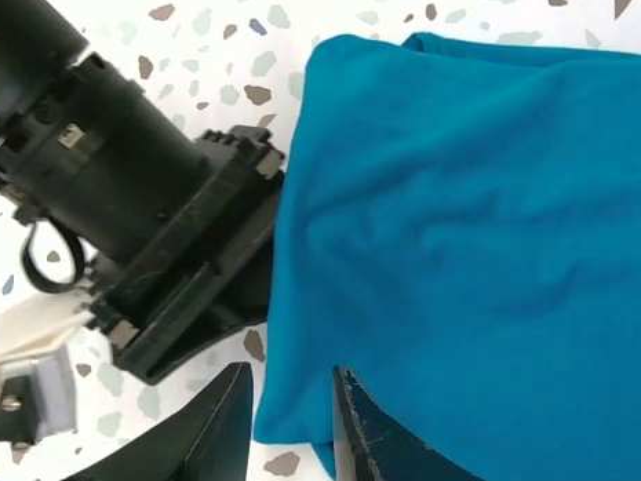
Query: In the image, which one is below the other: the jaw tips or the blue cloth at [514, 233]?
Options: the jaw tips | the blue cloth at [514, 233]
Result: the jaw tips
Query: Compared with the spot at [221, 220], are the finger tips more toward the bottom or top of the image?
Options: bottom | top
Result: bottom
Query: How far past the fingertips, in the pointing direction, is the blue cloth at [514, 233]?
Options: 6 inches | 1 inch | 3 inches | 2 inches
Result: 3 inches
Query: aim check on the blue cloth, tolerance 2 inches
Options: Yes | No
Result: No
